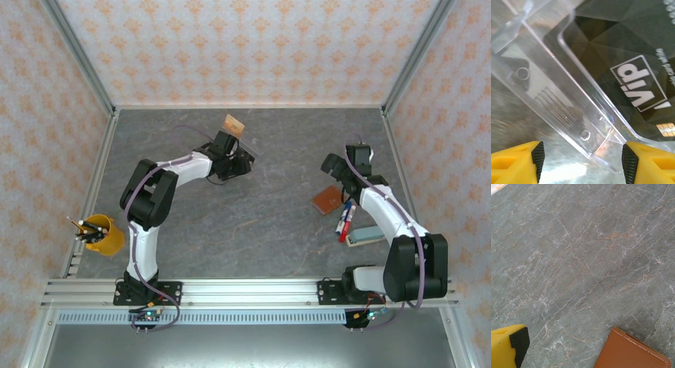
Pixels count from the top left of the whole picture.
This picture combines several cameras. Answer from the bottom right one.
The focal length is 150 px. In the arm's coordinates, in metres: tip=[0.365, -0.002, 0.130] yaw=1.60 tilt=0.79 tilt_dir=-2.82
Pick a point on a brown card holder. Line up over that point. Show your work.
Brown card holder: pixel (630, 352)
Spot straight below the gripper: (626, 324)
Offset right in the image ≈ 0.006 m
Offset up in the image ≈ -0.029 m
Image right, in the arm's axes = (cos(yaw), sin(yaw)) = (cos(1.60), sin(1.60)) = (-0.029, 1.000)
Image up, in the arm's axes = (-sin(yaw), cos(yaw)) = (-1.000, -0.029)
Move = offset right × image right + offset up × image up = 0.006 × (-0.029, 1.000) + (-0.029) × (-1.000, -0.029) = (0.029, 0.007) m
New position = tip + move = (0.365, -0.002) + (0.029, 0.007) = (0.394, 0.005) m
Distance to move = √(0.029² + 0.007²) = 0.030 m
Lined up already (within 0.02 m)? 0.030 ≥ 0.02, so no
